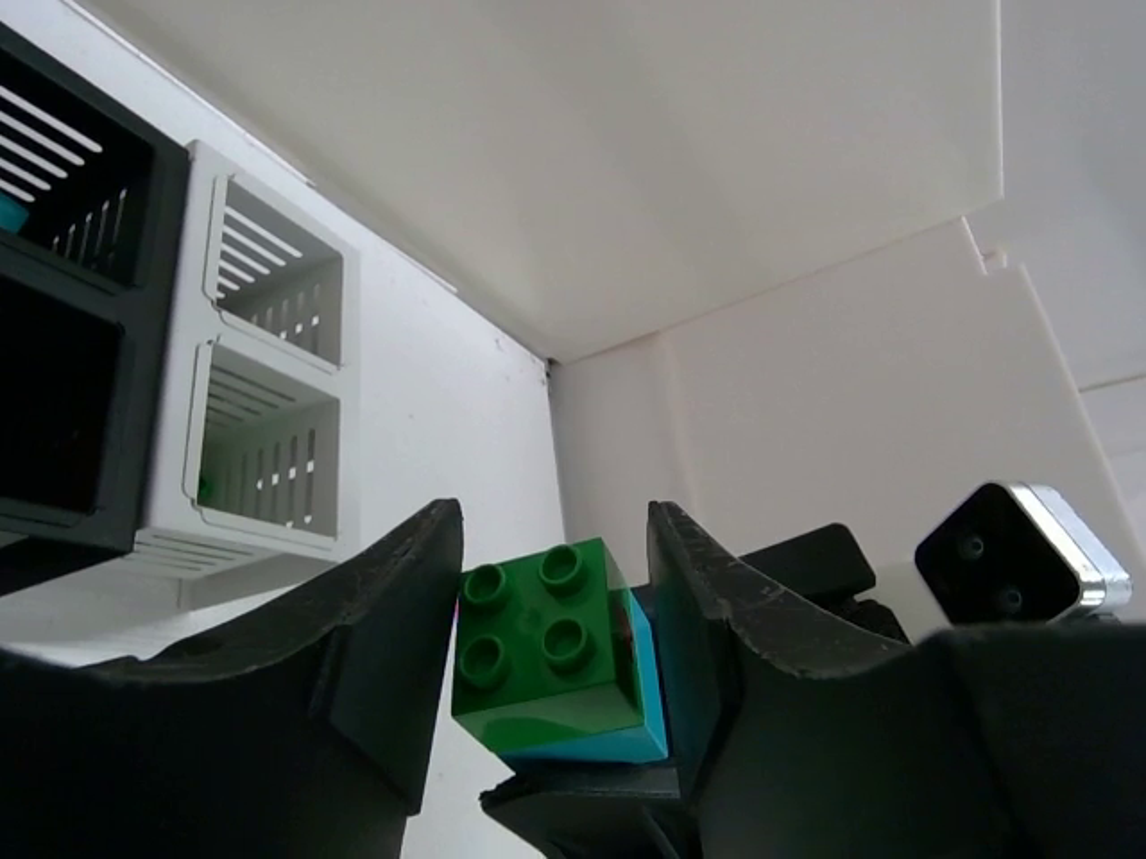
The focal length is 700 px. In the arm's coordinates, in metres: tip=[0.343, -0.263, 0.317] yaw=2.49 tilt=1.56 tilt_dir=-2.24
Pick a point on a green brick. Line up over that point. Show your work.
Green brick: pixel (543, 666)
Where the gripper would land: (63, 662)
Offset right in the image ≈ -0.007 m (measured in the arm's xy plane; from this camera angle, the point appears right of the landing spot)
Offset up in the image ≈ -0.035 m
Image right, in the arm's axes = (cos(yaw), sin(yaw)) = (cos(2.49), sin(2.49)) = (-0.795, 0.606)
Image up, in the arm's axes = (-sin(yaw), cos(yaw)) = (-0.606, -0.795)
Move = offset right × image right + offset up × image up = -0.007 × (-0.795, 0.606) + (-0.035) × (-0.606, -0.795) = (0.027, 0.024) m
New position = tip + move = (0.343, -0.263) + (0.027, 0.024) = (0.370, -0.239) m
Distance to move = √(0.027² + 0.024²) = 0.036 m
Lined up before the move (within 0.02 m)? 0.036 ≥ 0.02, so no
